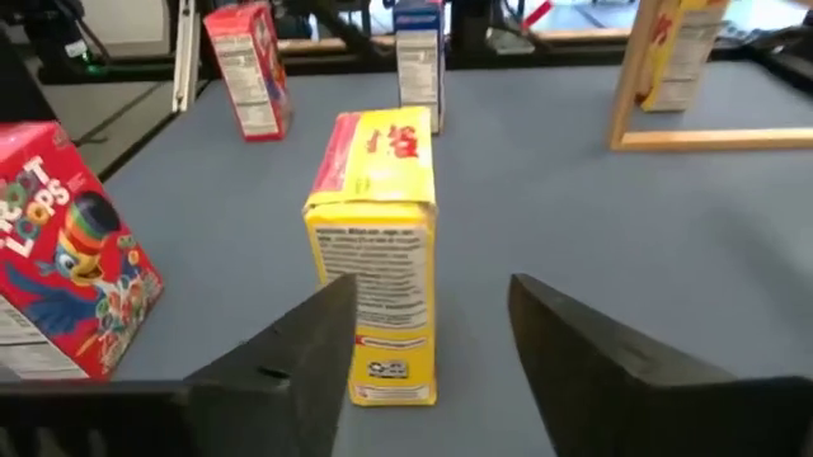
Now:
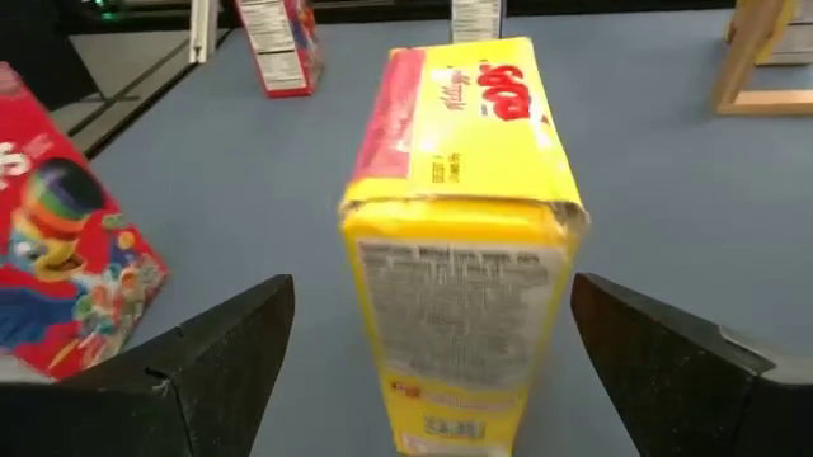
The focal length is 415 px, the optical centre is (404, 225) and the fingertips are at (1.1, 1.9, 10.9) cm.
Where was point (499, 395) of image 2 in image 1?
[413, 333]
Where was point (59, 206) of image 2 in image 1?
[87, 228]
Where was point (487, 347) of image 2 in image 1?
[396, 292]
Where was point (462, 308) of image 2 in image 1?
[377, 266]
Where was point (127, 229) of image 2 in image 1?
[135, 248]
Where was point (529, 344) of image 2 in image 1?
[420, 289]
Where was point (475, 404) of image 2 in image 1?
[399, 343]
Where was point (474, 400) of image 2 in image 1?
[397, 339]
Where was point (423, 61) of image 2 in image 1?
[357, 123]
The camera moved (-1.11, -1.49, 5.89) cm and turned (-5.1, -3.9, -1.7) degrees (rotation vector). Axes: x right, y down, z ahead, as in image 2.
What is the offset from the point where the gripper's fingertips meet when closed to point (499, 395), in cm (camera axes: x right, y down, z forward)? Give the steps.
Same point in image 1: (413, 333)
Lens distortion: small
Without the rotation = (413, 333) rotated by (5.1, 3.9, 1.7) degrees = (438, 295)
Parallax in y = 295 - 395 = -100 px
Pixels from centre = 295 - 225 = 70 px
Depth = (focal length * move down - pixels from centre * move ahead) / parallax = (415 * (-1.49) - 70 * 5.89) / (-100) = (-618.35 - 412.3) / (-100) = -1030.65 / (-100) = 10.3 cm
Right of the camera = (x - centre x) * depth / focal length = (499 - 404) * 10.3 / 415 = 2.4 cm
Down from the camera = (y - centre y) * depth / focal length = (395 - 225) * 10.3 / 415 = 4.2 cm
Offset = (right, down, depth) - fingertips = (2.4, 4.2, 10.3) - (1.1, 1.9, 10.9) = (1.3, 2.3, -0.6) cm
Is that point where the fingertips would close? no
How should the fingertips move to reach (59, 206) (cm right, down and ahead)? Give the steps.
Same point in image 1: (87, 228)
Lens distortion: small
Without the rotation = (87, 228) rotated by (5.1, 3.9, 1.7) degrees = (129, 183)
Parallax in x = 129 - 59 = 70 px
Pixels from centre = 129 - 404 = -275 px
Depth = (focal length * move right - pixels from centre * move ahead) / parallax = (415 * (-1.11) - (-275) * 5.89) / 70 = (-460.65 - (-1619.75)) / 70 = 1159.1 / 70 = 16.6 cm
Right of the camera: about -14.1 cm
Down from the camera: about -0.8 cm
Offset = (right, down, depth) - fingertips = (-14.1, -0.8, 16.6) - (1.1, 1.9, 10.9) = (-15.2, -2.7, 5.7) cm
Is that point where the fingertips would close? no
